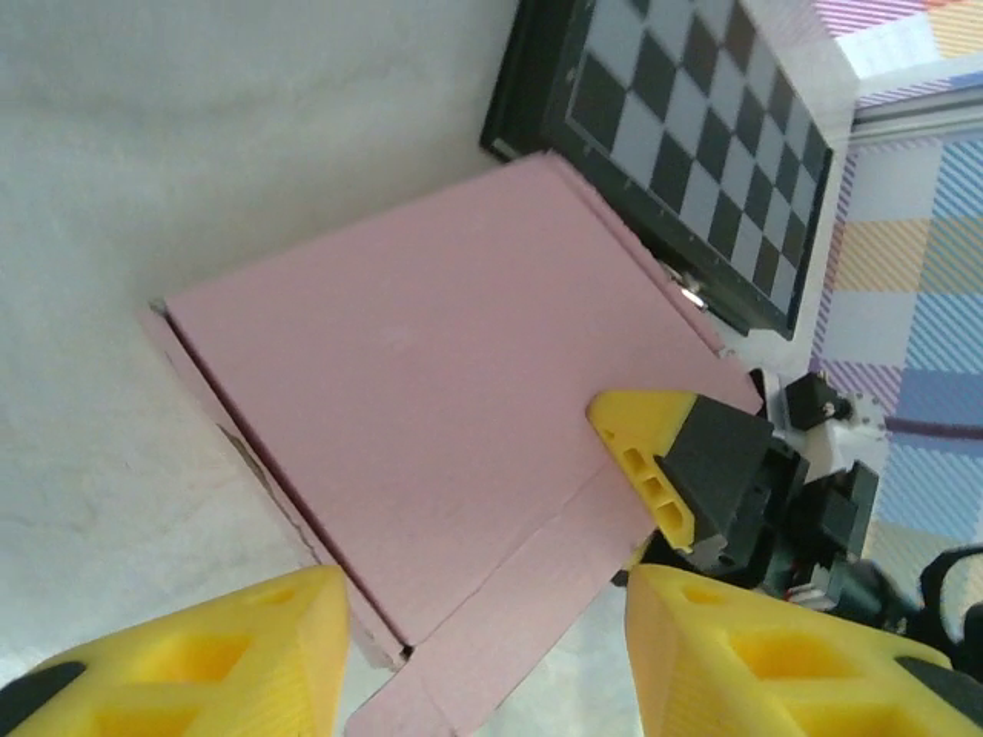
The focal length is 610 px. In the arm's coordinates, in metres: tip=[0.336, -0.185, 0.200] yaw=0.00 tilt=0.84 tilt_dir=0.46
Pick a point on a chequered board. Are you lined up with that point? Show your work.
Chequered board: pixel (684, 99)
Spot straight below the gripper: (138, 426)
Gap right in the image ~ 0.298 m
Gap up in the image ~ 0.166 m
Image right, in the arm's axes = (cos(yaw), sin(yaw)) = (cos(0.00), sin(0.00)) = (1.000, 0.000)
Image up, in the arm's axes = (-sin(yaw), cos(yaw)) = (0.000, 1.000)
Move = gap right * image right + gap up * image up = 0.298 * (1.000, 0.000) + 0.166 * (0.000, 1.000) = (0.298, 0.166) m
Target = tip + move = (0.336, -0.185) + (0.298, 0.166) = (0.634, -0.019) m
Distance to move = sqrt(0.298**2 + 0.166**2) = 0.341 m
Lined up (within 0.02 m)? 0.341 >= 0.02, so no
